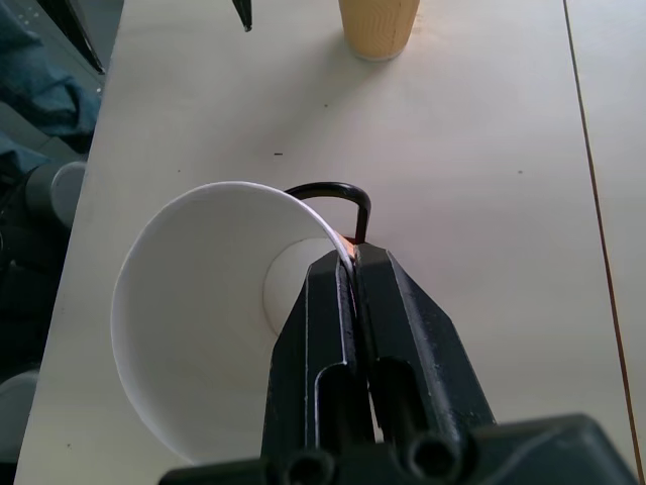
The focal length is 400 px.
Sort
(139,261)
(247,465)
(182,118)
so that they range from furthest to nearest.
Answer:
(182,118), (139,261), (247,465)

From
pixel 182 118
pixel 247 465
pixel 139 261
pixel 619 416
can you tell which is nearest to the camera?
pixel 247 465

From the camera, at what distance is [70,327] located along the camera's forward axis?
0.29 m

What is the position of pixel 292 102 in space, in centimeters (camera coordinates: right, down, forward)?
(-2.1, -11.6, 33.1)

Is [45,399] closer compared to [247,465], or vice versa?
[247,465]

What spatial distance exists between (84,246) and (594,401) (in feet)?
1.24

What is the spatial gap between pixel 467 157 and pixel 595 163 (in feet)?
0.32

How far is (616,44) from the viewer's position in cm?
34.1

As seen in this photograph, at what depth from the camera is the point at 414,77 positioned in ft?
1.10

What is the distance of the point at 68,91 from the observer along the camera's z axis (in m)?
0.87

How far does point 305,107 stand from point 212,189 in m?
0.25

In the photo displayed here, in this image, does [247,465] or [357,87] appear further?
[357,87]

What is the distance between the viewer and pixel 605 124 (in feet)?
1.04

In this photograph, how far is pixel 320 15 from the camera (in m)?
0.36

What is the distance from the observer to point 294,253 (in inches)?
6.59

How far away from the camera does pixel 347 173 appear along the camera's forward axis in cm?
30.8

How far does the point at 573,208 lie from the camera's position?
294 millimetres

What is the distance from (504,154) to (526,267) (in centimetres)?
9.2

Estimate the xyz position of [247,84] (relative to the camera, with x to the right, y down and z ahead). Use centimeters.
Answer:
(-6.0, -13.4, 33.9)

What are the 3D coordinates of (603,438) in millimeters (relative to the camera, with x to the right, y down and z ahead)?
(33, 23, 46)

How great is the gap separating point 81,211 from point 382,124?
252 millimetres

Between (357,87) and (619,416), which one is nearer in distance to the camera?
(619,416)

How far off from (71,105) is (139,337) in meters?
0.97
